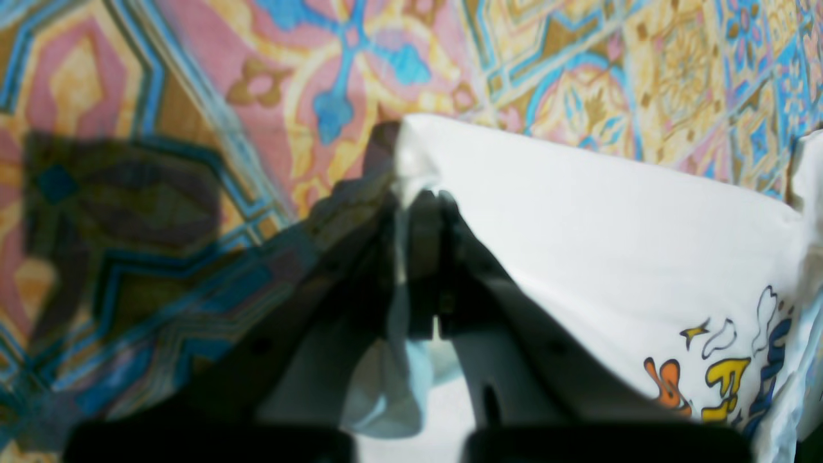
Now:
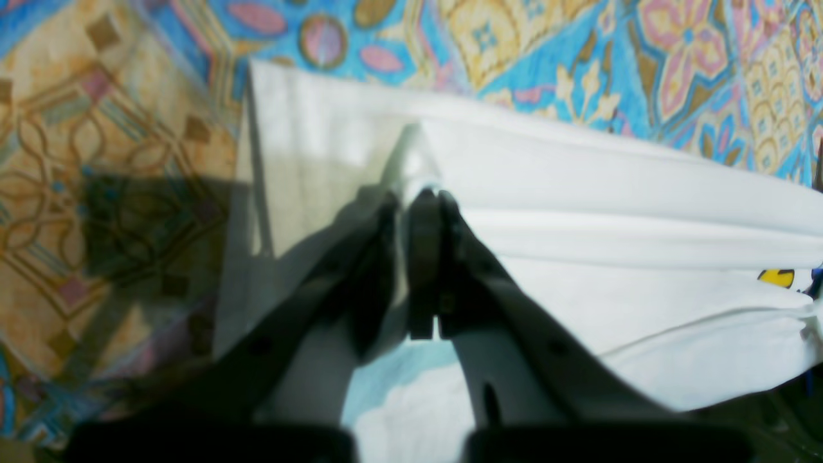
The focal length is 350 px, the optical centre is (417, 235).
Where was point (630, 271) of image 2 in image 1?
out of view
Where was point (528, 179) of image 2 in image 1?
out of view
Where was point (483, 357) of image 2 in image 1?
on the gripper
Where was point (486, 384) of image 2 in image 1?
on the gripper
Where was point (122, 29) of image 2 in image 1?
out of view
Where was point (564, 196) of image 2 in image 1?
out of view
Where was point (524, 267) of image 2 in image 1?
out of view
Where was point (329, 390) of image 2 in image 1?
on the gripper
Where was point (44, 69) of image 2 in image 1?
out of view
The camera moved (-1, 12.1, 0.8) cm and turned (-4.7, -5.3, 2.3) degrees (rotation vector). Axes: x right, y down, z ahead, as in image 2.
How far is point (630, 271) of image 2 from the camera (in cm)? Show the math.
Match in image 1: out of view, so can't triangulate
Depth by eye ≈ 19.8 cm
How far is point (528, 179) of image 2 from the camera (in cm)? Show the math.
Match in image 1: out of view, so can't triangulate
Depth by eye ≈ 15.3 cm
